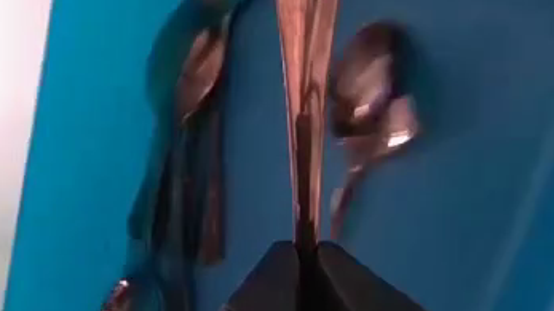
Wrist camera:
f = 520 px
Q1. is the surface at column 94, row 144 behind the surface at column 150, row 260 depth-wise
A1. no

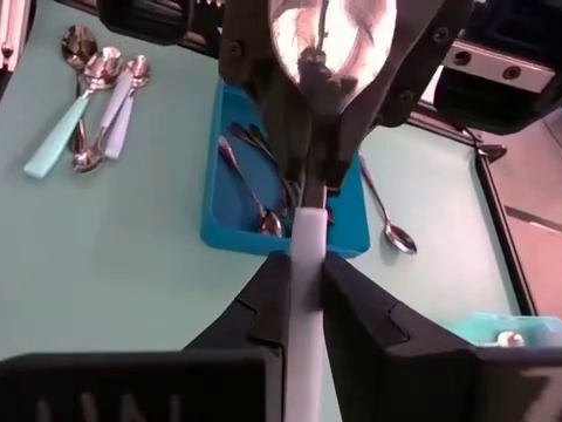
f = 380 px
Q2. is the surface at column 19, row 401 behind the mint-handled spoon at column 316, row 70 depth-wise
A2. no

